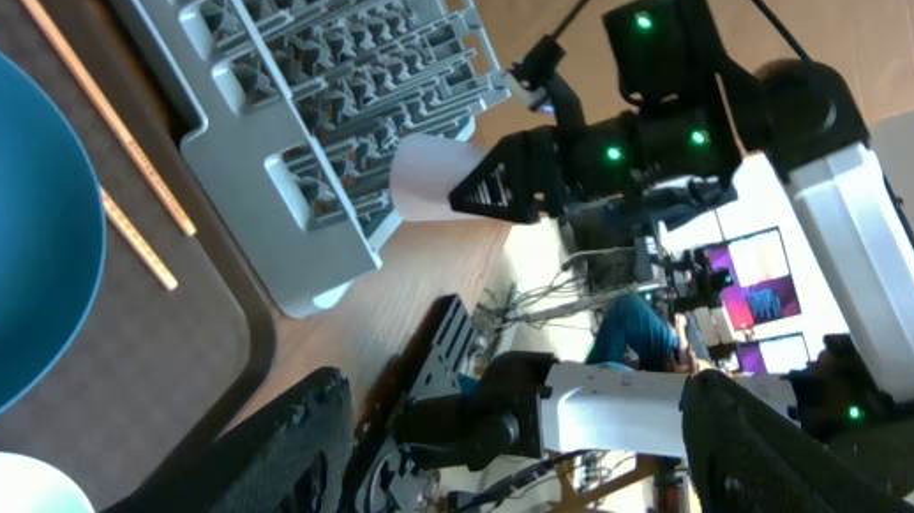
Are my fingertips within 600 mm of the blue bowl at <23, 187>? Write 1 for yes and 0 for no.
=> 1
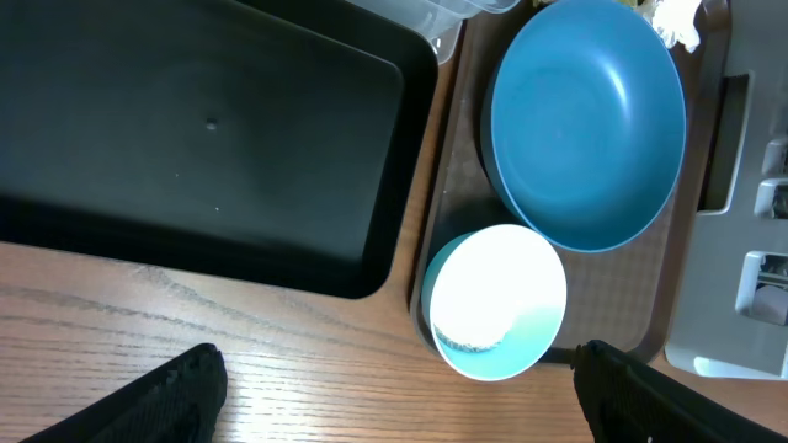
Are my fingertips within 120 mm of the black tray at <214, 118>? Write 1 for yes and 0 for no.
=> 0
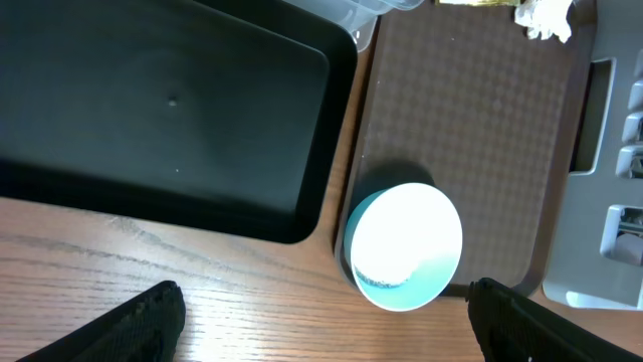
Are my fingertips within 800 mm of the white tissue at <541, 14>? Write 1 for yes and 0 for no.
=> 1
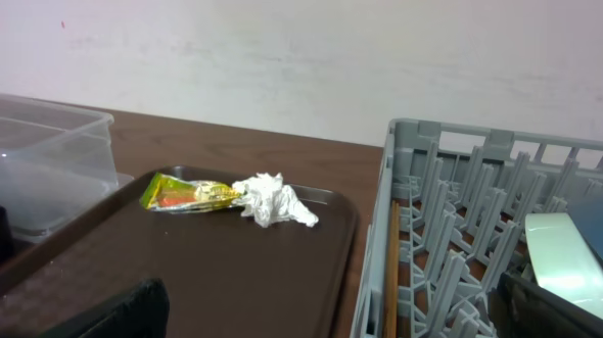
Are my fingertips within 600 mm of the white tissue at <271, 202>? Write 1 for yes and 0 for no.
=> 1
